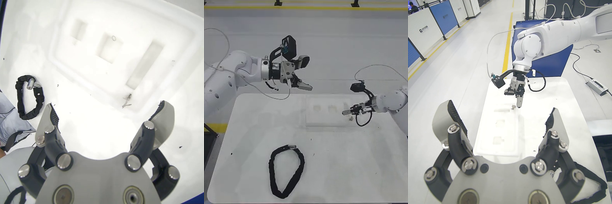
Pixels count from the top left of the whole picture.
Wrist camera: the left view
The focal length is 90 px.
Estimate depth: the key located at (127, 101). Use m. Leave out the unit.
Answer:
0.207
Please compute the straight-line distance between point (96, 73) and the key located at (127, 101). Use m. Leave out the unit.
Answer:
0.098
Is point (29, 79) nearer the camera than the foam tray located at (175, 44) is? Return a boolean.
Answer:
False
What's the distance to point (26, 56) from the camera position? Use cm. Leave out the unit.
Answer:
36.0
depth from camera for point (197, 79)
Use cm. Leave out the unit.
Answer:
16.6
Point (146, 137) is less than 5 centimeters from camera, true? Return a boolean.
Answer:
False
